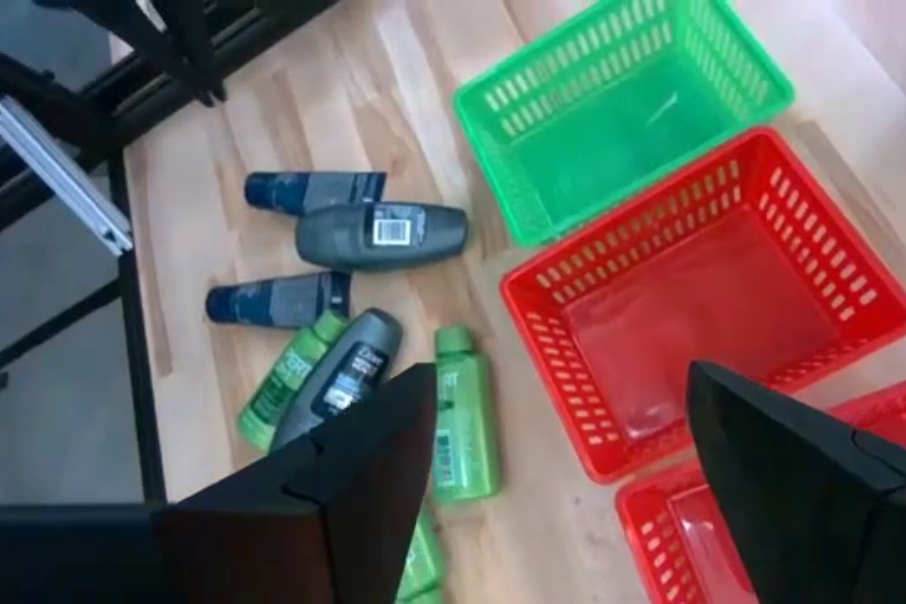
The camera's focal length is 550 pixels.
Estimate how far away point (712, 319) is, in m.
0.297
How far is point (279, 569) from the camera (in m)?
0.049
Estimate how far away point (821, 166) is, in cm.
29.9
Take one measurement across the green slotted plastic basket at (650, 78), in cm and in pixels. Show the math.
Real size ≈ 15.0 cm
Edge pixels: (483, 172), (744, 27)
Apparent size = sqrt((744 - 483)^2 + (172 - 27)^2) = 299 px
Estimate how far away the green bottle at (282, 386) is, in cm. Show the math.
Real size ≈ 9.8 cm
Edge pixels: (248, 440), (332, 310)
Apparent size = sqrt((332 - 248)^2 + (440 - 310)^2) = 155 px
Depth = focal length * real size / apparent size = 550 * 9.8 / 155 = 34.8 cm
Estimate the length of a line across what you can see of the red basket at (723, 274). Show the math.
Real size ≈ 15.0 cm
Edge pixels: (544, 380), (848, 221)
Apparent size = sqrt((848 - 544)^2 + (380 - 221)^2) = 343 px
